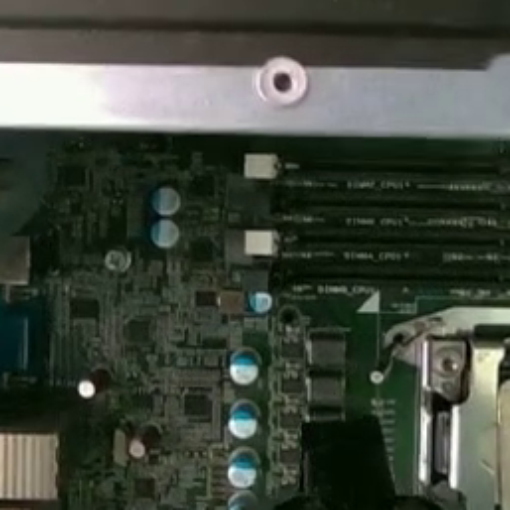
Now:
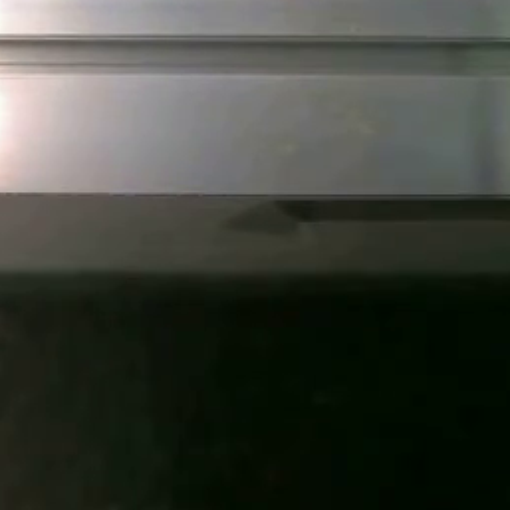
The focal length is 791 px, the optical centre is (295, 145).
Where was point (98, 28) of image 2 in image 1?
out of view
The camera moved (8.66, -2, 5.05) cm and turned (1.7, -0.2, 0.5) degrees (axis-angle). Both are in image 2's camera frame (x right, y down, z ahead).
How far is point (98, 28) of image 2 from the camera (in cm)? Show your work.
In image 1: out of view, so can't triangulate
Estimated depth ≈ 20.5 cm
